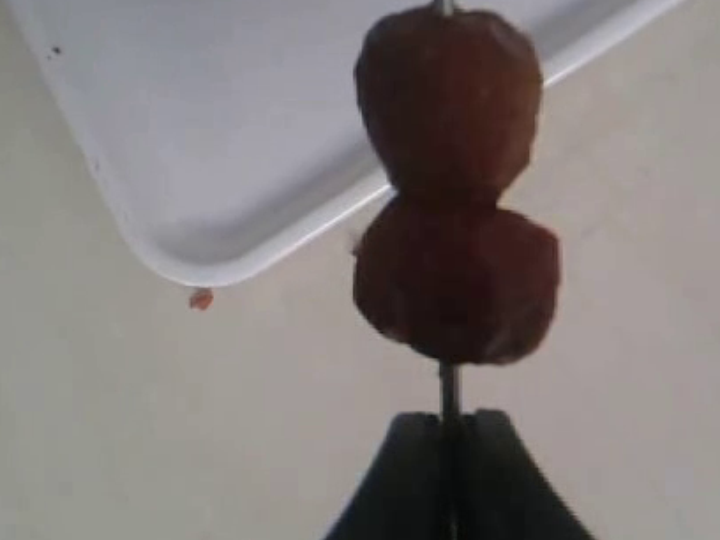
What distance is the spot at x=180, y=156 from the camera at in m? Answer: 0.267
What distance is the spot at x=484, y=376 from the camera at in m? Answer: 0.232
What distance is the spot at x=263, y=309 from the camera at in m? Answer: 0.254
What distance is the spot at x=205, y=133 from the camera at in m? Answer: 0.265
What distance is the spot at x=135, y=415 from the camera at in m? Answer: 0.262
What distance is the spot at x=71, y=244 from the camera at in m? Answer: 0.276
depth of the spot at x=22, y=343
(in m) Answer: 0.277
